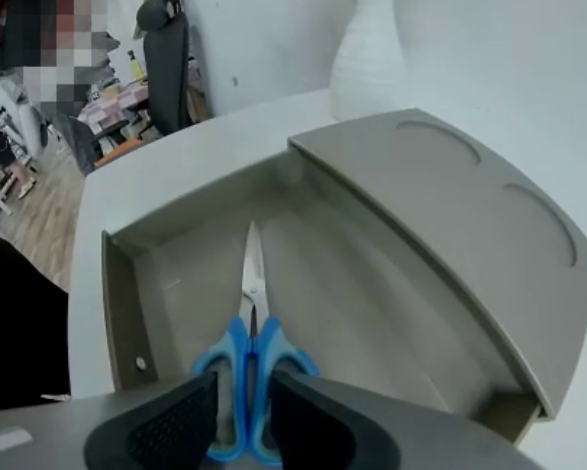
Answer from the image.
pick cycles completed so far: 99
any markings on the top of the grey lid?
Yes, it has two curved, arc-shaped marks on it.
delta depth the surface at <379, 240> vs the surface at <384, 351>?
34 mm
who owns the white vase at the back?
Can't tell who owns the vase from a photo.
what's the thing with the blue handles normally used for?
It's a pair of scissors, normally used for cutting things like paper or tape.
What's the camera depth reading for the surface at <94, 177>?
267 mm
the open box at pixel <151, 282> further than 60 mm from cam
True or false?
True
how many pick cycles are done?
99 pick cycles
